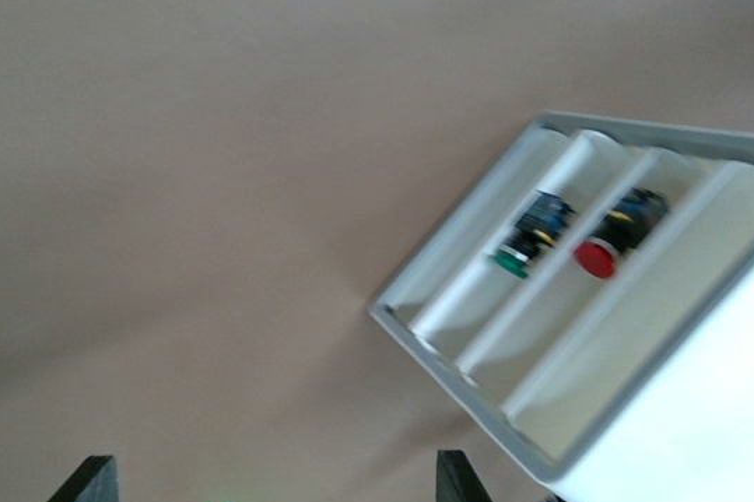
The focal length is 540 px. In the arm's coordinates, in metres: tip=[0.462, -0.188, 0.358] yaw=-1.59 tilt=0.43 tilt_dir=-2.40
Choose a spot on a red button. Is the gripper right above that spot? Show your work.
Red button: at (593, 257)
Going straight down, the gripper lands at: (177, 182)
Error right in the image ≈ 0.312 m
Error up in the image ≈ -0.052 m
Image right, in the arm's axes = (cos(yaw), sin(yaw)) = (cos(-1.59), sin(-1.59)) = (-0.019, -1.000)
Image up, in the arm's axes = (-sin(yaw), cos(yaw)) = (1.000, -0.019)
Move = error right × image right + error up × image up = 0.312 × (-0.019, -1.000) + (-0.052) × (1.000, -0.019) = (-0.058, -0.311) m
Goal = tip + move = (0.462, -0.188) + (-0.058, -0.311) = (0.404, -0.499) m
Length of the move = √((-0.058)² + (-0.311)²) = 0.316 m
Lined up (within 0.02 m)? 0.316 ≥ 0.02, so no
